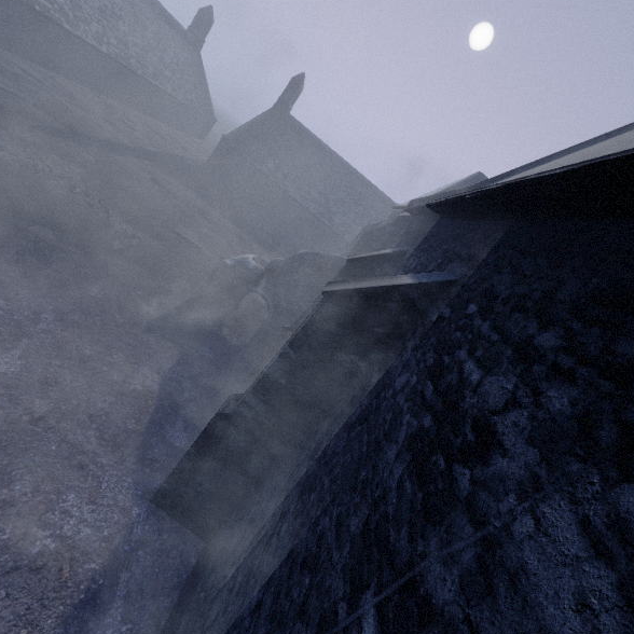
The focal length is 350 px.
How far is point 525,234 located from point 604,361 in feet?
6.92

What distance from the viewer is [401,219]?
20.0 metres

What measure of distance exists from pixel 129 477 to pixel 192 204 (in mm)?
18086

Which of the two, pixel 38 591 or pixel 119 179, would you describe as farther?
pixel 119 179

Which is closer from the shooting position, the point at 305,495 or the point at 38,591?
the point at 305,495

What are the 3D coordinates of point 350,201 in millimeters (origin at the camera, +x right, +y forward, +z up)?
(3631, 36979, 12519)

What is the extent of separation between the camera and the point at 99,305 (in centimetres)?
881

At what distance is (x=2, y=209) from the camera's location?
921cm

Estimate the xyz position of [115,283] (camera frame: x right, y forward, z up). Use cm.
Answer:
(-584, 996, 100)

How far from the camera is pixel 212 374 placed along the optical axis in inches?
379

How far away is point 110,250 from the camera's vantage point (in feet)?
36.3

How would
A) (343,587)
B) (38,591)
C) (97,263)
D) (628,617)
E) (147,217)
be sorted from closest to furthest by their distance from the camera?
(628,617)
(343,587)
(38,591)
(97,263)
(147,217)

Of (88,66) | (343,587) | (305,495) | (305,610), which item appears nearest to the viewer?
(343,587)

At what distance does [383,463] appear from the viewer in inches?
110

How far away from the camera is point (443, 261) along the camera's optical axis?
520 cm

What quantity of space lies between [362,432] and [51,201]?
12.8 m

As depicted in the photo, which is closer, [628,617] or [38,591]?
[628,617]

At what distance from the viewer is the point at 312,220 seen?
34.9 m

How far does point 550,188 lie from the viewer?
8.33ft

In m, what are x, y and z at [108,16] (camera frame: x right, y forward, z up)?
(-16.67, 27.02, 23.99)

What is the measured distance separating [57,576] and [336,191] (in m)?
36.7

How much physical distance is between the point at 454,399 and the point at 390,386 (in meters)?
1.19

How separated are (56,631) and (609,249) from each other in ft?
22.1
